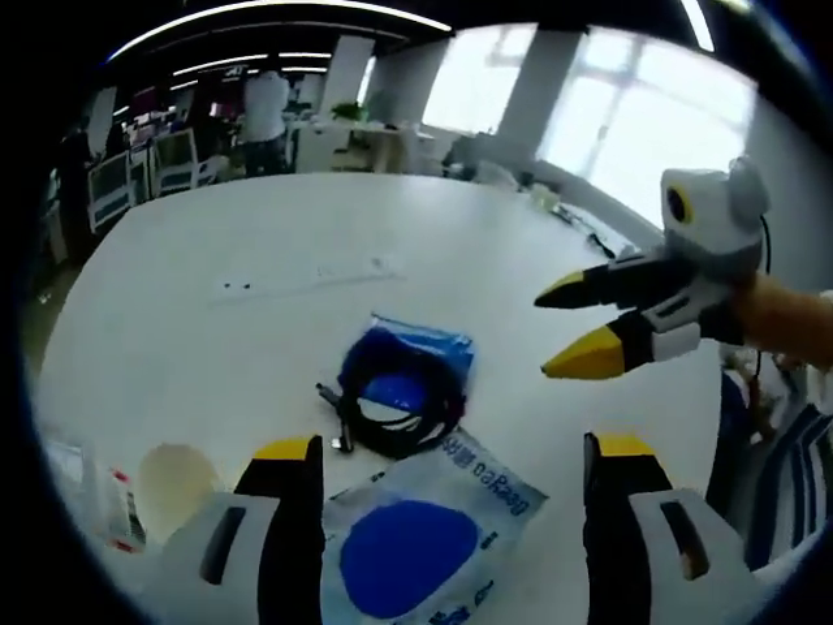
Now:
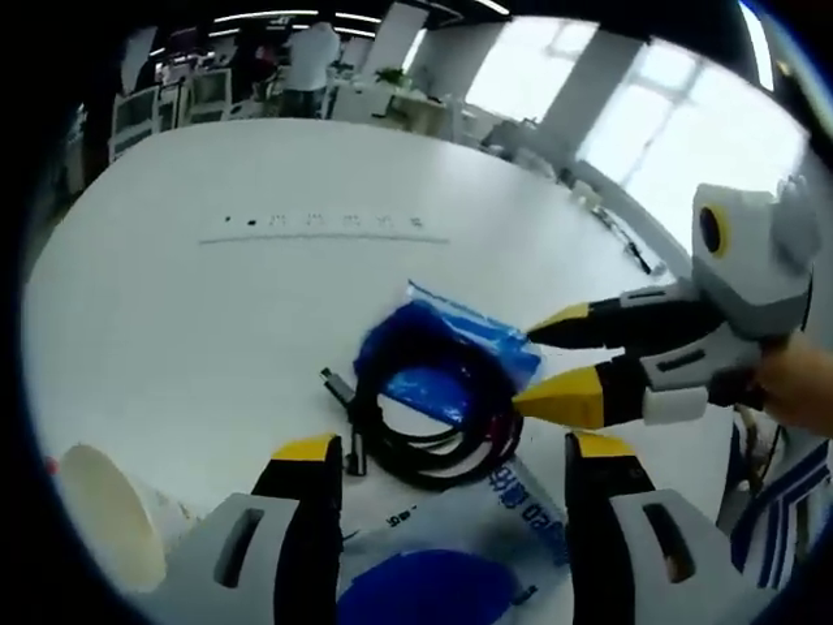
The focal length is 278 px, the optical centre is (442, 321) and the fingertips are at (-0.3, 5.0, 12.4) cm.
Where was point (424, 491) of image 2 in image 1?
[395, 459]
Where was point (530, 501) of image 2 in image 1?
[477, 461]
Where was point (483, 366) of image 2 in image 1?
[434, 368]
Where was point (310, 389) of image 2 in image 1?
[307, 399]
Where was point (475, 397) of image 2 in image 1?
[429, 390]
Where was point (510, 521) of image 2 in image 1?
[464, 477]
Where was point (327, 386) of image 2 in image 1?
[321, 395]
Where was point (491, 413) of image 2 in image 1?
[443, 400]
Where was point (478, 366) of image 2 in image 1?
[430, 368]
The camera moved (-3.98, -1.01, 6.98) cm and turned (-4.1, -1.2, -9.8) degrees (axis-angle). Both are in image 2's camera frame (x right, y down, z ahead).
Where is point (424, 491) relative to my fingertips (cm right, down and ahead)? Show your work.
Match in image 1: (395, 459)
Lens distortion: too large to triangulate
Depth ≈ 13.9 cm
Right of the camera ≈ -1.0 cm
Down from the camera ≈ 9.9 cm
From the fingertips = (right, down, depth) - fingertips = (-1.0, 9.9, 13.9) - (-0.3, 5.0, 12.4) = (-0.7, 4.9, 1.5) cm
If I closed now, would that point be between the fingertips? no
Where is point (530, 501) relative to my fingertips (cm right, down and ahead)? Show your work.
Match in image 1: (477, 461)
Lens distortion: too large to triangulate
Depth ≈ 13.9 cm
Right of the camera ≈ 5.4 cm
Down from the camera ≈ 11.2 cm
From the fingertips = (right, down, depth) - fingertips = (5.4, 11.2, 13.9) - (-0.3, 5.0, 12.4) = (5.7, 6.2, 1.5) cm
If I closed now, would that point be between the fingertips? no
